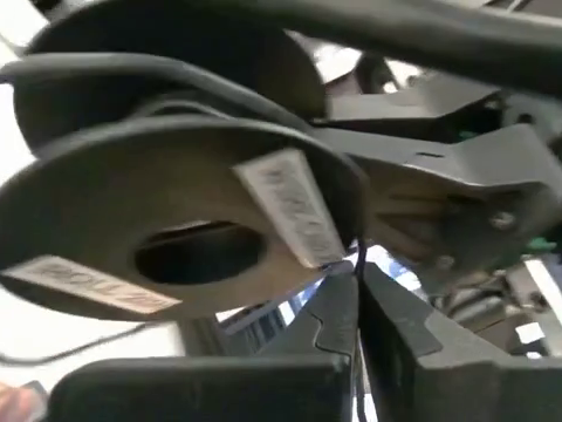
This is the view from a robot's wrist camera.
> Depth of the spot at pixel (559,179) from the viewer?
The spot at pixel (559,179) is at a depth of 9.1 cm.
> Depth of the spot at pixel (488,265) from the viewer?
The spot at pixel (488,265) is at a depth of 11.0 cm.
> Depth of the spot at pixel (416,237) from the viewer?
The spot at pixel (416,237) is at a depth of 11.6 cm.
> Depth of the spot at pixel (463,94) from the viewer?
The spot at pixel (463,94) is at a depth of 10.9 cm.
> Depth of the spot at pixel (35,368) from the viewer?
The spot at pixel (35,368) is at a depth of 21.6 cm.
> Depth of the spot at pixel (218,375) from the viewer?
The spot at pixel (218,375) is at a depth of 3.5 cm.
